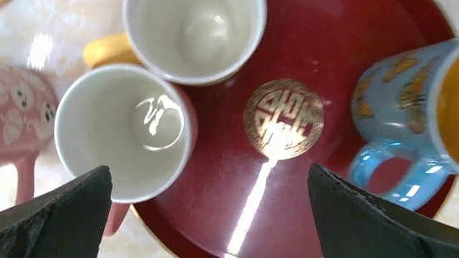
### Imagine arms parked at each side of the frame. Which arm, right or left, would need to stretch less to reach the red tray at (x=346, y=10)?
right

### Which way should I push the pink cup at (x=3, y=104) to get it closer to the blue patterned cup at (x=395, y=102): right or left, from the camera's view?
right

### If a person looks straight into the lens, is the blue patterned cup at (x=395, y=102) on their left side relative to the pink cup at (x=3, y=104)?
yes

